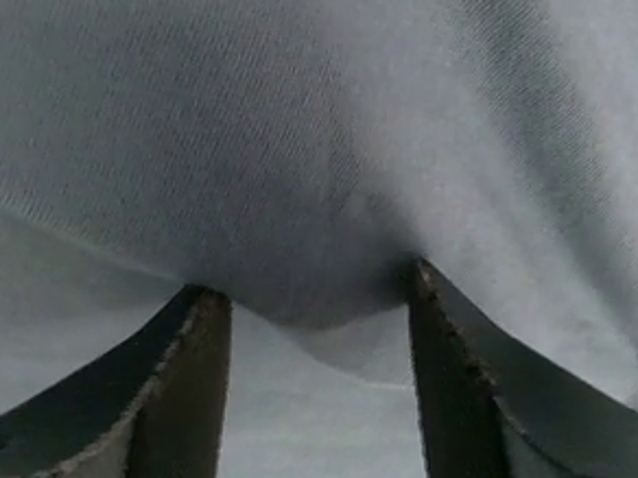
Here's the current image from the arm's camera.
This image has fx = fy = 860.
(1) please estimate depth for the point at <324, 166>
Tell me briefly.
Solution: The camera is 13.4 cm from the point at <324, 166>.
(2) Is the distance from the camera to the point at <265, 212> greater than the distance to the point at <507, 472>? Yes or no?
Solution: Yes.
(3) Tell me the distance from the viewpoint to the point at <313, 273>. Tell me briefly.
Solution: Approximately 15.0 cm.
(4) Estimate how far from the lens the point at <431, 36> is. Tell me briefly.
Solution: Around 12.5 cm.
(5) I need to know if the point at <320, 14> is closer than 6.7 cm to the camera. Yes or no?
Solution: No.
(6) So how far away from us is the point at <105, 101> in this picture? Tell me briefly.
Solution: 11.9 cm or so.
